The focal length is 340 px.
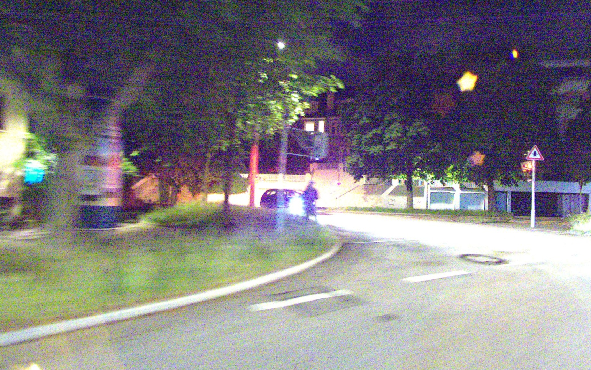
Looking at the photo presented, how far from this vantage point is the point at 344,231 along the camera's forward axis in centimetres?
1218

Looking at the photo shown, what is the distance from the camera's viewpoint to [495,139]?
22793 mm

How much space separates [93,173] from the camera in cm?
985

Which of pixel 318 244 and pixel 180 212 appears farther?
pixel 180 212

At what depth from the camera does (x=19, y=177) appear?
13.7 meters

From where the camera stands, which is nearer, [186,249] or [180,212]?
[186,249]

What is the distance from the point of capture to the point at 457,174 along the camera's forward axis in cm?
3058

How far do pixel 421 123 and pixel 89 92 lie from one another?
19085 mm

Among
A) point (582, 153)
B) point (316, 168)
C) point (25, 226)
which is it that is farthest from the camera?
point (316, 168)

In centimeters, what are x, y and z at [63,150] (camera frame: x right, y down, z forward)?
(-380, -54, 585)

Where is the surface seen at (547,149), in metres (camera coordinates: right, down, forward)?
(18.33, -2.48, 24.19)

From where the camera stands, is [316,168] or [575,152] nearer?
[575,152]

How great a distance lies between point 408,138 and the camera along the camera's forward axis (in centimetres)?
2306

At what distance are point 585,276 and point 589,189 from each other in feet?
115

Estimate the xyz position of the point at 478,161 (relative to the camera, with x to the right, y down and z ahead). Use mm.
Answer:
(13026, -1575, 23855)

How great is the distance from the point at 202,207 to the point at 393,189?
24803mm

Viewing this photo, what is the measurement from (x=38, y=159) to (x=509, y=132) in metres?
26.7

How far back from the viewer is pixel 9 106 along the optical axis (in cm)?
1334

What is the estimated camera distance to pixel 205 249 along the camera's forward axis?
7101mm

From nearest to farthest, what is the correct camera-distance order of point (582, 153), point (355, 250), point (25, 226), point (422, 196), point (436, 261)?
point (436, 261), point (355, 250), point (25, 226), point (582, 153), point (422, 196)

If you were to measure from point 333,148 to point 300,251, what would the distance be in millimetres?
39407

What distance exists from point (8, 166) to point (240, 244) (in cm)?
1159

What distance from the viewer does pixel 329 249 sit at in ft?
27.6
